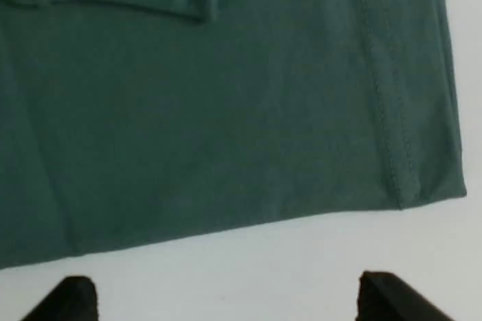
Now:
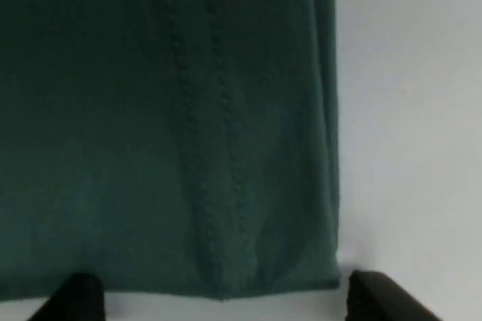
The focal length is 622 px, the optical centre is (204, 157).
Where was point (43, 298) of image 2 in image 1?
on the gripper
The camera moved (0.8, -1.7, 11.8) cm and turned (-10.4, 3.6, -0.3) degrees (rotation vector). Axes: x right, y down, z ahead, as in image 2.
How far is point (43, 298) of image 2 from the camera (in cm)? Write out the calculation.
Same point in image 1: it moves with the camera, so can't triangulate
Depth ~ 13.1 cm
